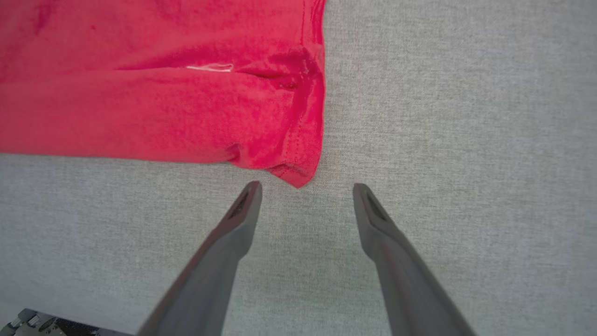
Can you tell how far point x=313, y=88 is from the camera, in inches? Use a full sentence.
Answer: The range from the camera to point x=313, y=88 is 5.3 in.
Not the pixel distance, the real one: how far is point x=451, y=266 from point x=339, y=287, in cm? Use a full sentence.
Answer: The distance of point x=451, y=266 from point x=339, y=287 is about 7.0 cm.
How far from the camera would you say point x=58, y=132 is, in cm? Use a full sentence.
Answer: The depth of point x=58, y=132 is 14.6 cm.
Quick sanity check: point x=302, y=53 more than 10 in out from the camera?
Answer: No.
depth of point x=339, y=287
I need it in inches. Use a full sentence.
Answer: Looking through the camera, point x=339, y=287 is about 5.7 in away.
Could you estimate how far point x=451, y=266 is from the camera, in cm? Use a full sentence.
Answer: From the lens, point x=451, y=266 is about 13.9 cm away.
